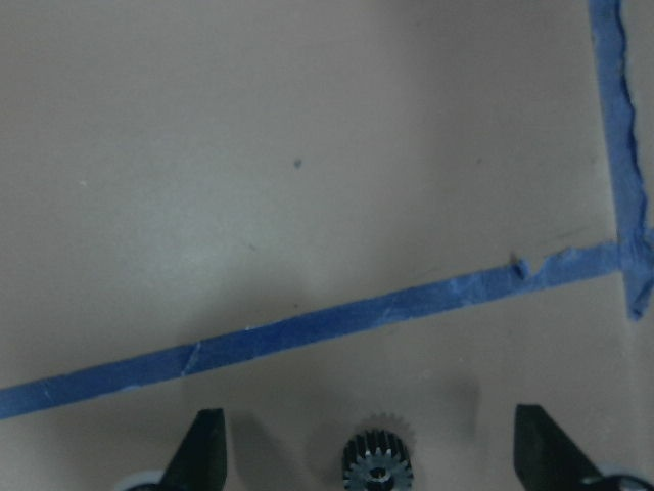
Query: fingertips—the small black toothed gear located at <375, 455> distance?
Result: Distance is 0.016 m.
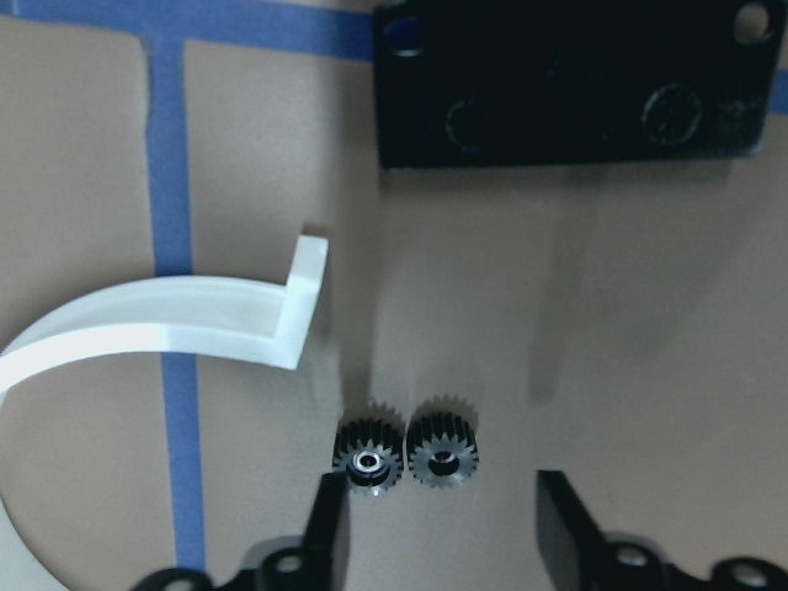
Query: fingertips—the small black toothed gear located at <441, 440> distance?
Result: Distance is 0.018 m.
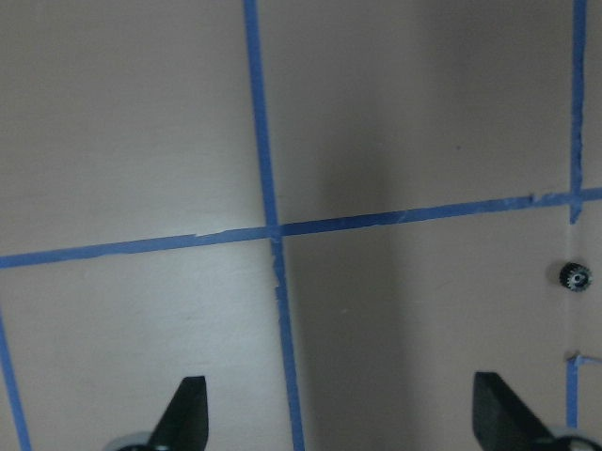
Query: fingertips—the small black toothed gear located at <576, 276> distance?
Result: Distance is 0.290 m.
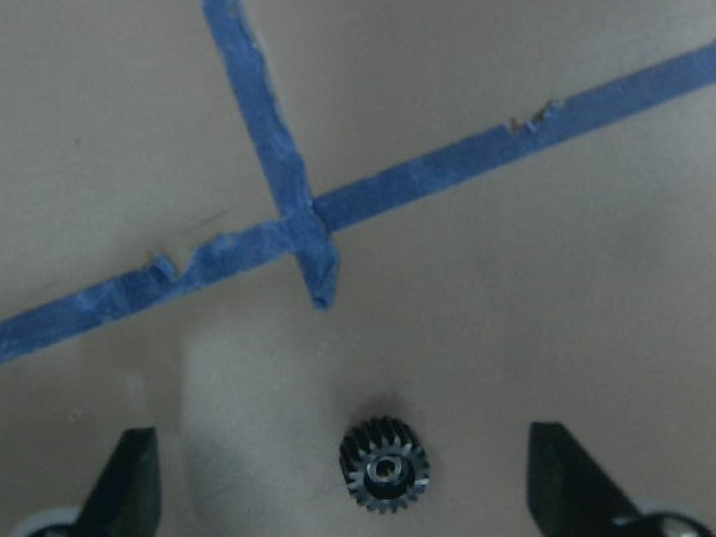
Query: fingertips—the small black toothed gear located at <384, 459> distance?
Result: Distance is 0.013 m.
